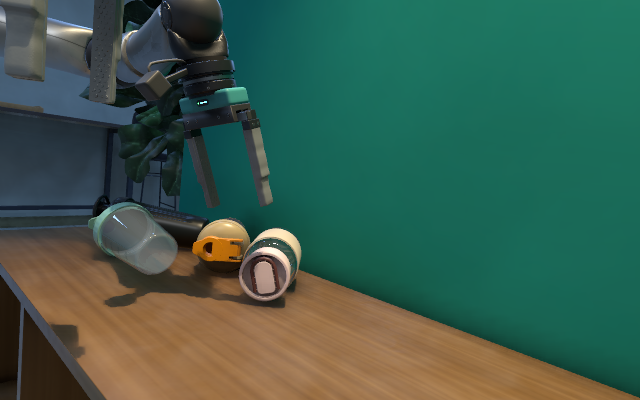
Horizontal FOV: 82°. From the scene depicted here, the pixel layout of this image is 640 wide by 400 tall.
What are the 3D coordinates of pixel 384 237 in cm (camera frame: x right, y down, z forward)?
(10.4, 6.0, 59.5)

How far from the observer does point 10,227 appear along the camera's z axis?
3.380 metres

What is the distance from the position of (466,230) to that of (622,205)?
17.1 cm

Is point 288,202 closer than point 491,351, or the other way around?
point 491,351

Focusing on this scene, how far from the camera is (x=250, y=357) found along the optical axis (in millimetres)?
380

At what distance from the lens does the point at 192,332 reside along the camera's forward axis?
0.418 metres

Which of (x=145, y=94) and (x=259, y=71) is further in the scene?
(x=259, y=71)

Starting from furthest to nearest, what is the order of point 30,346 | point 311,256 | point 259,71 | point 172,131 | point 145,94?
point 172,131, point 259,71, point 311,256, point 30,346, point 145,94

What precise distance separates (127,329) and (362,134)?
0.437 m

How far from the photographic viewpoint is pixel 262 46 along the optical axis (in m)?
0.789

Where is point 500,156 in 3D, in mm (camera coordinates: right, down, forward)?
(236, -57, 484)

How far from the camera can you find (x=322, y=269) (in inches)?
26.72

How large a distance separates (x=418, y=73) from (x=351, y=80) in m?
0.125

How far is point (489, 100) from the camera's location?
49.3cm

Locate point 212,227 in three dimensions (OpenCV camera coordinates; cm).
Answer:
(-18.0, 4.6, 62.1)

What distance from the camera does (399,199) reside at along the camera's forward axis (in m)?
0.578

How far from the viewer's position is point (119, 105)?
4.616 ft

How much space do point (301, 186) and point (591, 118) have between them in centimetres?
45.7

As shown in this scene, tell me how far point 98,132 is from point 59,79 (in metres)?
0.574

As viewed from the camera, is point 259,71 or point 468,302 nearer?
point 468,302

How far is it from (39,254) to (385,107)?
2.051ft

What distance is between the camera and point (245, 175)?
0.824m

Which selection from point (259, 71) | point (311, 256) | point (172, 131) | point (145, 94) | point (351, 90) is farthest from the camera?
point (172, 131)
